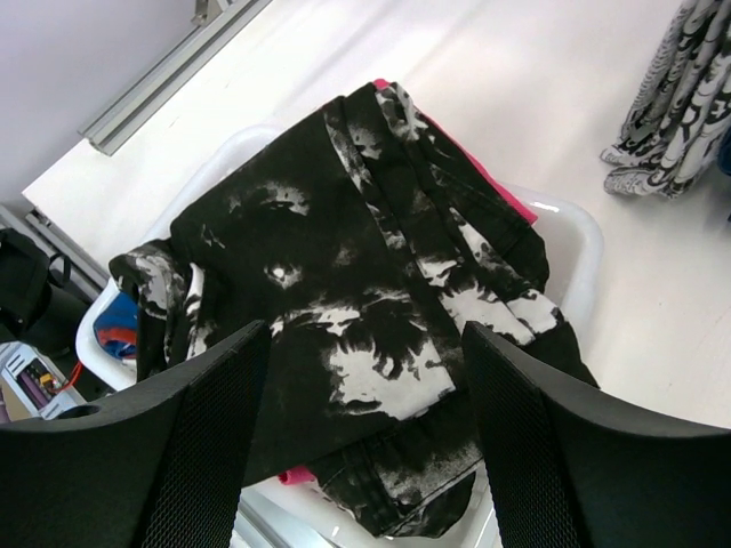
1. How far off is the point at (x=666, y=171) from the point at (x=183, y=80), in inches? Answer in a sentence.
The straight-line distance between the point at (x=183, y=80) and the point at (x=666, y=171) is 25.7 in.
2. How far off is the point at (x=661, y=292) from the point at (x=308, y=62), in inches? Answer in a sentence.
The straight-line distance between the point at (x=308, y=62) and the point at (x=661, y=292) is 21.1 in.
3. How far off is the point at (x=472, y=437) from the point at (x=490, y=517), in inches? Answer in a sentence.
The straight-line distance between the point at (x=490, y=517) and the point at (x=472, y=437) is 1.9 in.
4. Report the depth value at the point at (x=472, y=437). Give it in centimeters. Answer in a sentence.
The point at (x=472, y=437) has a depth from the camera of 23.4 cm.
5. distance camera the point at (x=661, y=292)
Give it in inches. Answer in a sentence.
Looking through the camera, the point at (x=661, y=292) is about 14.8 in away.
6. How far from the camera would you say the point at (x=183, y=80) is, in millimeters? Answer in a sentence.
The estimated depth of the point at (x=183, y=80) from the camera is 677 mm.
